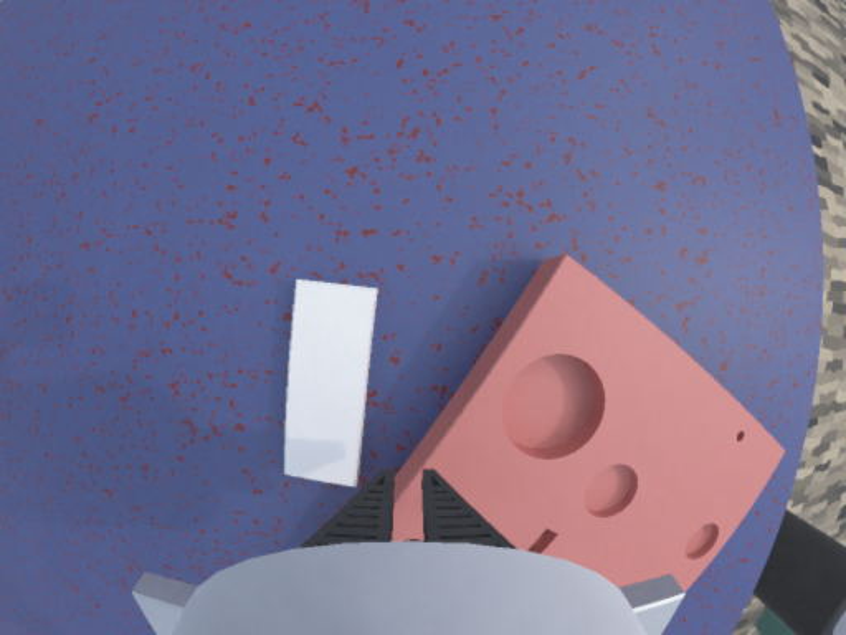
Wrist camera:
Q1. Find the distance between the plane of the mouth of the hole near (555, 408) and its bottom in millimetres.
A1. 9 mm.

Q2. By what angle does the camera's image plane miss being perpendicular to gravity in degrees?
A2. 4 degrees.

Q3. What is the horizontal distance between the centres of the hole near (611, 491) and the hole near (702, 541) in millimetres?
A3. 58 mm.

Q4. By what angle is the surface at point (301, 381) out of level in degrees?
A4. 0 degrees.

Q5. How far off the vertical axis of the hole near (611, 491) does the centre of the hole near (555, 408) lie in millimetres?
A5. 37 mm.

